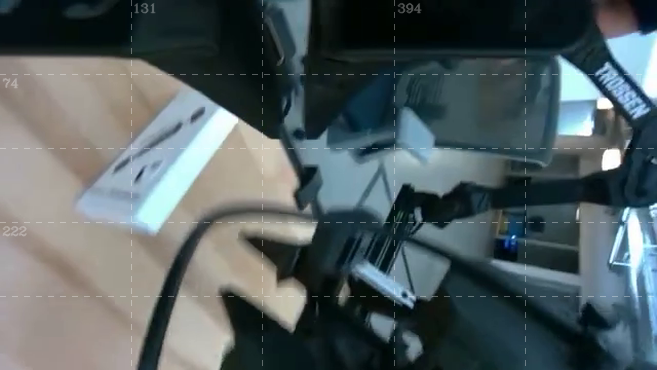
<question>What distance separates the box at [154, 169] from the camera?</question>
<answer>19.9 cm.</answer>
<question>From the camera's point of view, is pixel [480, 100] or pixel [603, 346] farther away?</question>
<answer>Pixel [480, 100].</answer>
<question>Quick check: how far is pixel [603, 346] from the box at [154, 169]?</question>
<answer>23.7 cm.</answer>
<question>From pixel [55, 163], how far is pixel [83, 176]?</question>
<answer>1.8 cm.</answer>
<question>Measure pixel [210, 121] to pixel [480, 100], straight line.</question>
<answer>112.5 cm.</answer>
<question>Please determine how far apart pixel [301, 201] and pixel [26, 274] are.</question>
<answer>26.9 cm.</answer>
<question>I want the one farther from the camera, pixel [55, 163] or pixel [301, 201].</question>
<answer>Pixel [301, 201].</answer>
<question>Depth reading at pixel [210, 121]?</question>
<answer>21.0 cm.</answer>
